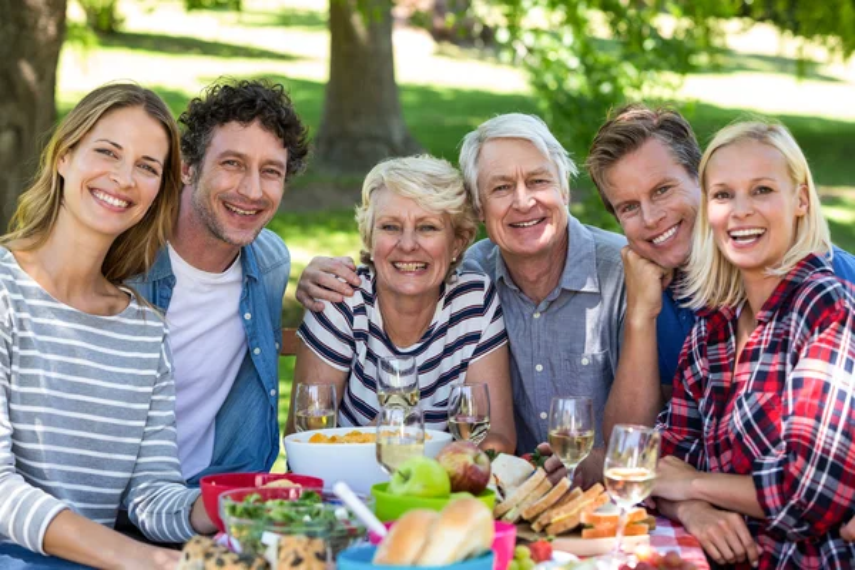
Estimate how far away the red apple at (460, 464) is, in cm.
286.7
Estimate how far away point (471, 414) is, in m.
3.430
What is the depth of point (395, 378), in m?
3.605
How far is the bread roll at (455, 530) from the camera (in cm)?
243.0
